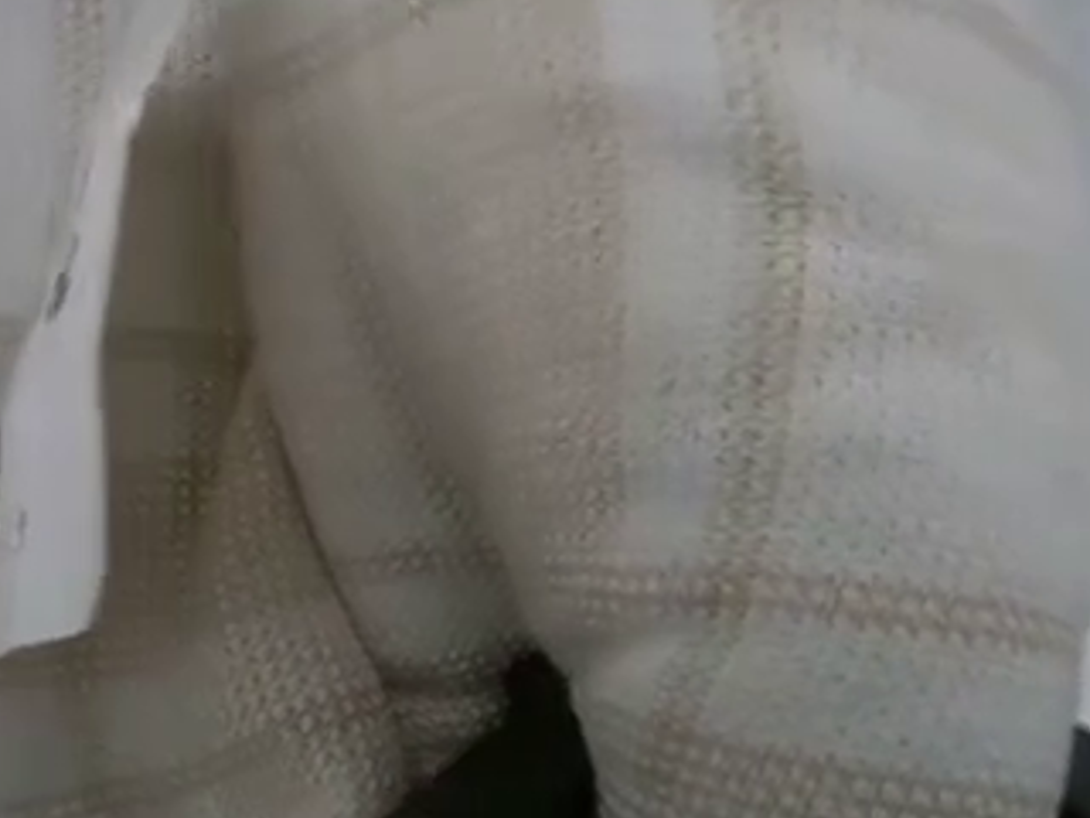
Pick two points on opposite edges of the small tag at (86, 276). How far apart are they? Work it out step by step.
Physical size ≈ 5.5 cm
Opposite edges: (21, 645), (130, 35)
Size in pixels = √((130 − 21)² + (645 − 35)²) = 620 px
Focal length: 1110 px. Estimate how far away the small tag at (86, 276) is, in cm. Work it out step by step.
Depth = focal length × physical size / size in pixels = 1110 × 5.5 / 620 = 9.8 cm
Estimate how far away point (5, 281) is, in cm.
9.5
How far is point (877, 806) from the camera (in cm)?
7.0
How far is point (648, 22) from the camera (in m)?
0.07
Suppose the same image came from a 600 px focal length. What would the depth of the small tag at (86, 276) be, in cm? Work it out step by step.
Depth = focal length × physical size / size in pixels = 600 × 5.5 / 620 = 5.3 cm
